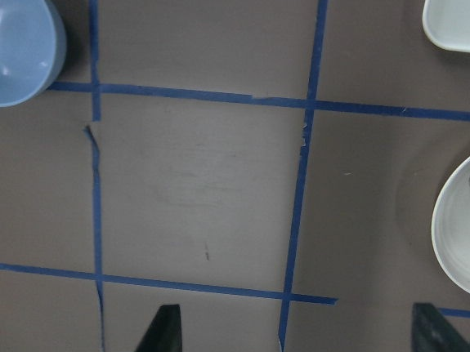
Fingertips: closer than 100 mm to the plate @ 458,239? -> No.
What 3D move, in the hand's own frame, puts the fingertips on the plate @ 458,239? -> Right: 201 mm; down: 37 mm; forward: 250 mm.
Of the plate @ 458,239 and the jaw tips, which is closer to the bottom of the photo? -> The jaw tips.
